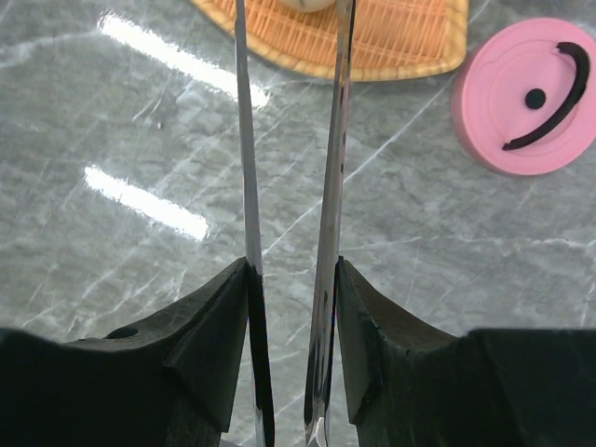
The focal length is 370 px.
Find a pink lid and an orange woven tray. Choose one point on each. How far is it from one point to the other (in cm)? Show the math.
Pink lid: pixel (524, 102), depth: about 29.4 cm
Orange woven tray: pixel (406, 39), depth: about 27.9 cm
Difference across the image: about 10.9 cm
Depth difference = 29.4 - 27.9 = 1.5 cm
Total distance = sqrt(difference across the image^2 + depth difference^2) = sqrt(10.9^2 + 1.5^2) = 11.0 cm
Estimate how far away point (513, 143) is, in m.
0.291
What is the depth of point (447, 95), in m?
0.308
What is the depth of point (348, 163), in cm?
31.6
